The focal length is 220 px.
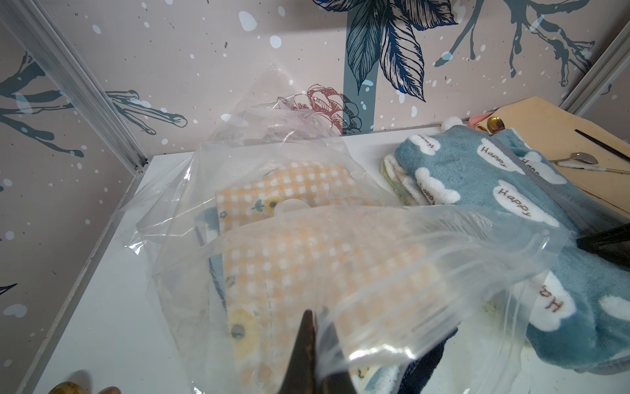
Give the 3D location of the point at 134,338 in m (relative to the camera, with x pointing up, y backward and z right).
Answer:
(-0.191, -0.308, -0.251)

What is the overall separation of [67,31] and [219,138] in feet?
0.99

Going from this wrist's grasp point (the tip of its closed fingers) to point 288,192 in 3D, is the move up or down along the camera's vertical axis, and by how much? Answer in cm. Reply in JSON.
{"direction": "up", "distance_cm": 5.0}

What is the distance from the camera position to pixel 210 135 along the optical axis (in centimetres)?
57.8

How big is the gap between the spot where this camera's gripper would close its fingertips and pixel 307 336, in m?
0.02

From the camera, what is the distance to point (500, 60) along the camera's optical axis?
0.55 m

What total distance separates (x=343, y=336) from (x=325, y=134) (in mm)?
476

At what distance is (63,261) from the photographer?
39.3 centimetres

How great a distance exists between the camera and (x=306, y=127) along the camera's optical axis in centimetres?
58.5

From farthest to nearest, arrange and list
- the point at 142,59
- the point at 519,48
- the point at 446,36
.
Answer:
the point at 519,48, the point at 446,36, the point at 142,59

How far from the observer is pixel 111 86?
0.47 meters

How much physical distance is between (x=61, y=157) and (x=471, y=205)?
0.70 metres

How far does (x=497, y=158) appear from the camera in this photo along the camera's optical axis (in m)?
0.38

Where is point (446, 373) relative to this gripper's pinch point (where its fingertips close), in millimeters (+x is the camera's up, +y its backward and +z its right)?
(-158, -176, 163)

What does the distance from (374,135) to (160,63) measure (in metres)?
0.51

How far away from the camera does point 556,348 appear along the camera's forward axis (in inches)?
8.75

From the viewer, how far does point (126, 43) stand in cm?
42.6

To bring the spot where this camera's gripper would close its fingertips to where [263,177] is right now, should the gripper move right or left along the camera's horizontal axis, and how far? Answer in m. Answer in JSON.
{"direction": "left", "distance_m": 0.094}

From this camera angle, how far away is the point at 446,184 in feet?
1.11

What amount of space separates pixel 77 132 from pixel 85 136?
1.5 cm

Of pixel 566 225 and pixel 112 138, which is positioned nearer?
pixel 566 225

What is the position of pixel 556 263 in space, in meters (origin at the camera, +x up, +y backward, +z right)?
(-0.077, -0.257, 0.283)

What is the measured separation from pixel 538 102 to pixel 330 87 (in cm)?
57.8

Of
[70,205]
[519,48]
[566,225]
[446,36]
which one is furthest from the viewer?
[519,48]

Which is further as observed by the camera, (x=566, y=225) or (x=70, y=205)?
(x=70, y=205)

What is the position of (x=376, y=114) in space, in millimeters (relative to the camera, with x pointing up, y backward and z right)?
(199, -604, 172)

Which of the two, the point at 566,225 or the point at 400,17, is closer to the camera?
the point at 566,225
